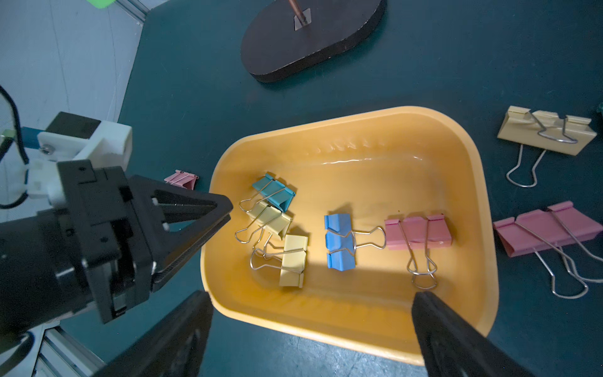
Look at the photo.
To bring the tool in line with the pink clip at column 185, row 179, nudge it left.
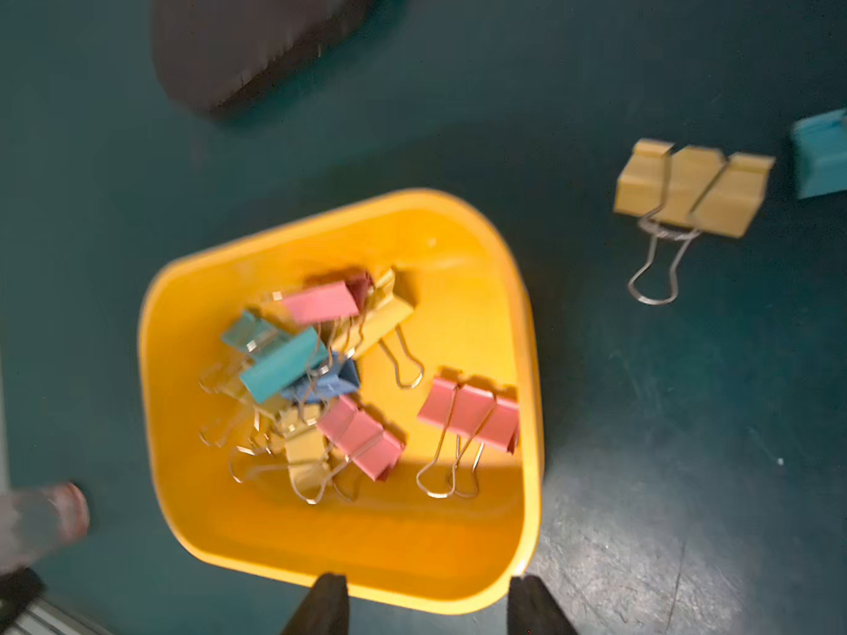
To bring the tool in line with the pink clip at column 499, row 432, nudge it right.
